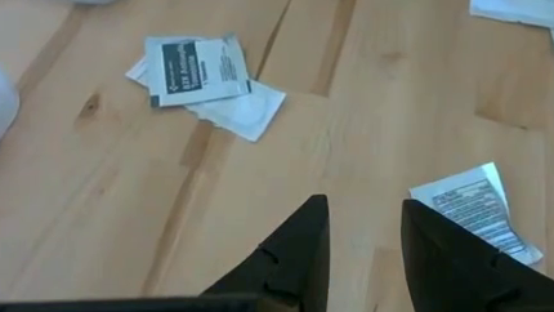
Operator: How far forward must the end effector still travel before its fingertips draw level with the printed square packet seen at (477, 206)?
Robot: about 10 centimeters
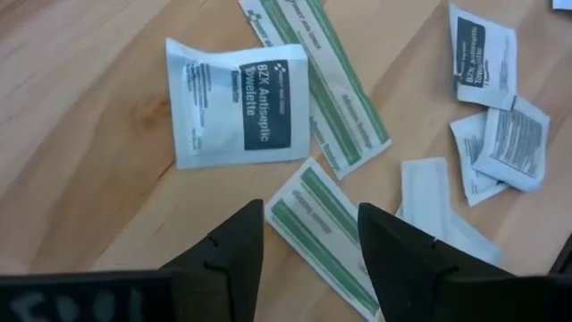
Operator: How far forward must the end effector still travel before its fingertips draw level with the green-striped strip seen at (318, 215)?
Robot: about 2 centimeters
